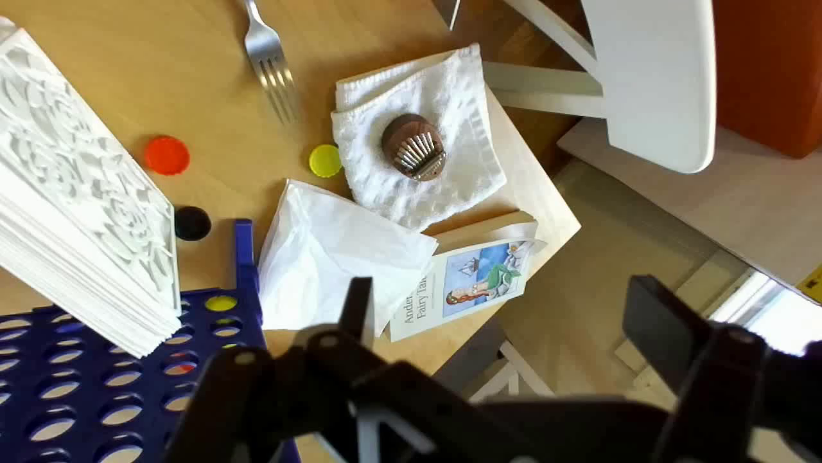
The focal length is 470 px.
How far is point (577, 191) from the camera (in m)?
1.51
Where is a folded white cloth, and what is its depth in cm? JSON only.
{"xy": [359, 144], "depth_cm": 42.8}
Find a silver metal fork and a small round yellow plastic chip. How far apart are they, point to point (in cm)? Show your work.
Silver metal fork: pixel (270, 60), depth ≈ 37.8 cm
Small round yellow plastic chip: pixel (326, 161), depth ≈ 44.3 cm
Difference across the image ≈ 7.8 cm
Depth difference = 44.3 - 37.8 = 6.5 cm
Distance = sqrt(difference across the image^2 + depth difference^2) = sqrt(7.8^2 + 6.5^2) = 10.2 cm
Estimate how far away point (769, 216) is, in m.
1.12
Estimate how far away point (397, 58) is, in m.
0.43
